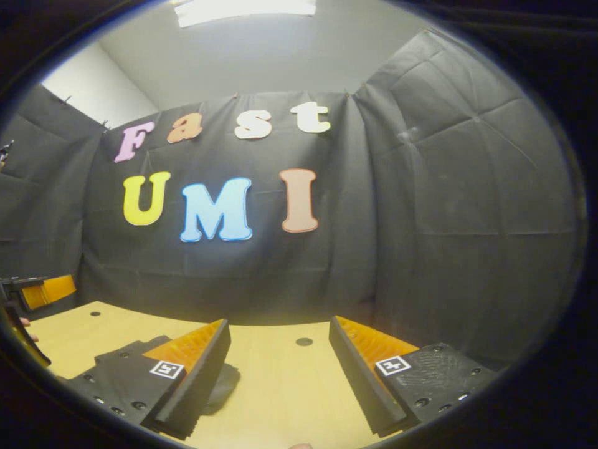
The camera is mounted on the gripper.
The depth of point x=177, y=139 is 95.6cm.
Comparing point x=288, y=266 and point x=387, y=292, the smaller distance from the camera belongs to point x=387, y=292.
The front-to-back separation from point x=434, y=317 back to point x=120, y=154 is 44.4cm.
